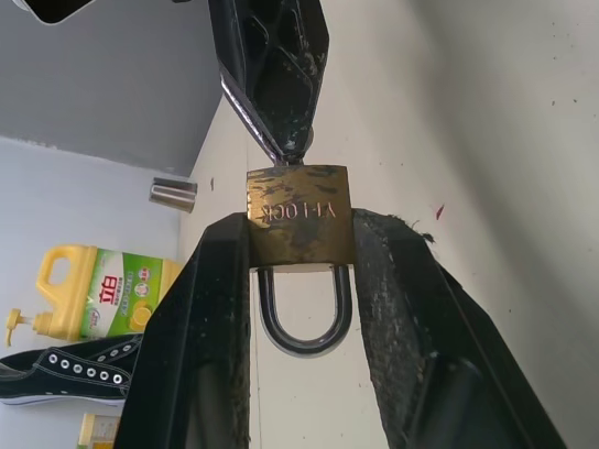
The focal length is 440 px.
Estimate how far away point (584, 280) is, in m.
0.12
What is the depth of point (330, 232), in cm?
9.4
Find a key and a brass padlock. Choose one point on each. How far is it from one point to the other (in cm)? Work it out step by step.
Key: pixel (250, 117), depth ≈ 10.6 cm
Brass padlock: pixel (298, 210), depth ≈ 9.6 cm
Gap across the image ≈ 2.5 cm
Depth gap = 10.6 - 9.6 = 1.0 cm
Total distance = √(gap across the image² + depth gap²) = √(2.5² + 1.0²) = 2.7 cm
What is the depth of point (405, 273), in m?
0.07
